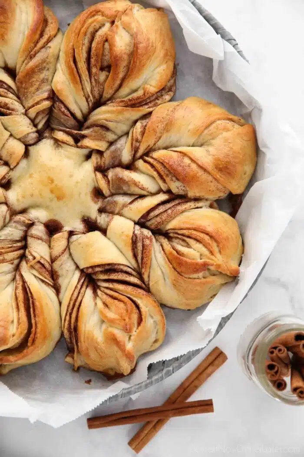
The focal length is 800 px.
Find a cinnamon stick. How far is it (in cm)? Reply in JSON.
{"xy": [151, 413], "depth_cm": 50.6}
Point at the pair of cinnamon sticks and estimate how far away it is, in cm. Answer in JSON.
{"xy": [169, 404], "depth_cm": 50.9}
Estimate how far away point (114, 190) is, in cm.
46.4
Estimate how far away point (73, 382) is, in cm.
47.5
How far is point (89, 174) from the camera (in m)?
0.47
